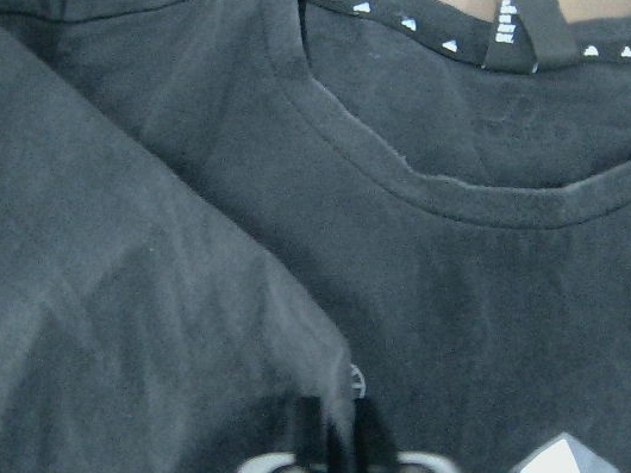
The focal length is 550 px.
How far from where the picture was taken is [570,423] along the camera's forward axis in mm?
204

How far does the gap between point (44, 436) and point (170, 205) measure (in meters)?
0.083

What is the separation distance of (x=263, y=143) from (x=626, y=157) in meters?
0.161

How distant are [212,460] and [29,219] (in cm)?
10.2

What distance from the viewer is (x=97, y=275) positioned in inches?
7.12

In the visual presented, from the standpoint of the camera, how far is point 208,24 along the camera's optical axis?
0.227 metres

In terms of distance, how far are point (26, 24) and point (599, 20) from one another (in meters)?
0.258

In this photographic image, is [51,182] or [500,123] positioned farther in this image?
[500,123]

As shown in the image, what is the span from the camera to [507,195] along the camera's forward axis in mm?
227

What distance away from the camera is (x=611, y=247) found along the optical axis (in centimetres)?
23.5

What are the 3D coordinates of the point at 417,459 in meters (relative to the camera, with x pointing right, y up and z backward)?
(0.021, -0.047, -0.118)

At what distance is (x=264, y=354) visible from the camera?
0.174 m

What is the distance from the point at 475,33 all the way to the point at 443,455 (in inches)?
7.07

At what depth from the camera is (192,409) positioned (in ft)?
0.566

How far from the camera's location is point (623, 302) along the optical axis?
0.751ft

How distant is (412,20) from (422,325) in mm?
135

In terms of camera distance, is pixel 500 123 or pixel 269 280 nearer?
pixel 269 280

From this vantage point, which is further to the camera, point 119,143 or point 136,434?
point 119,143

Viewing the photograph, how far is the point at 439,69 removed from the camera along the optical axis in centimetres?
24.7

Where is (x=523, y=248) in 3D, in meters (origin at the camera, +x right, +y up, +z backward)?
(0.083, -0.005, -0.227)

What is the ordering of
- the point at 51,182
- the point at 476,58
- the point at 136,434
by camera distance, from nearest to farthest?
the point at 136,434 < the point at 51,182 < the point at 476,58

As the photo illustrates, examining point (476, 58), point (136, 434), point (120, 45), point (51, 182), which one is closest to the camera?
point (136, 434)

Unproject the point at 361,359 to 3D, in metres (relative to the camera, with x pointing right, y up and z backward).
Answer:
(0.016, -0.043, -0.197)
